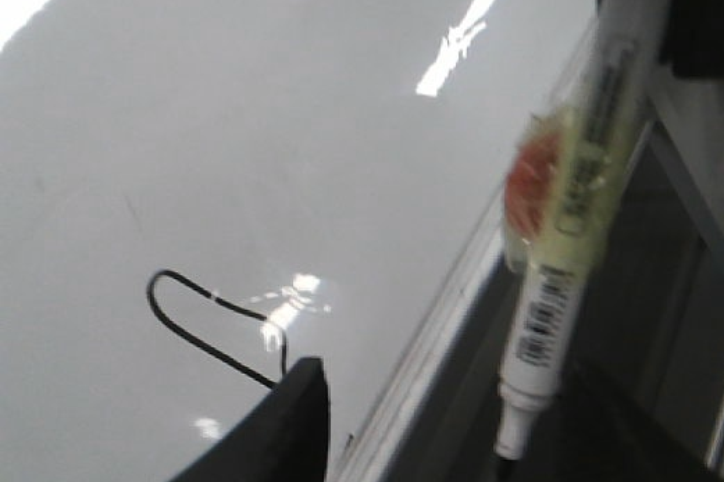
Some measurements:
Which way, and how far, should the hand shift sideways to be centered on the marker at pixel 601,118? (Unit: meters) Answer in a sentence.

Compared with the fingertips, the marker at pixel 601,118 sits off to the side by 0.034 m to the right.

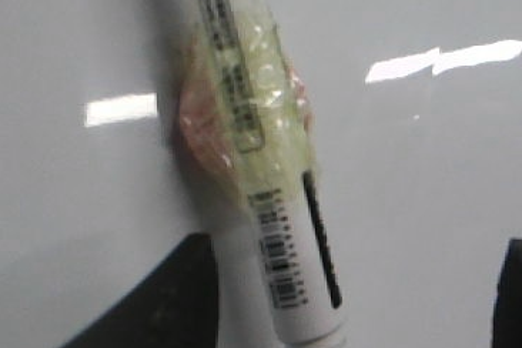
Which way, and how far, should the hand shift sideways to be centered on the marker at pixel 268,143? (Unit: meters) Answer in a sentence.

Compared with the fingertips, the marker at pixel 268,143 sits off to the side by 0.018 m to the left.

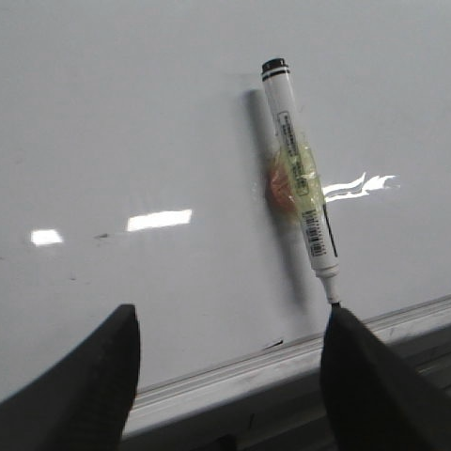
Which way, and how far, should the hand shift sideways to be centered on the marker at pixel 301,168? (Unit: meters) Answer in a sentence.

Compared with the fingertips, the marker at pixel 301,168 sits off to the side by 0.036 m to the right.

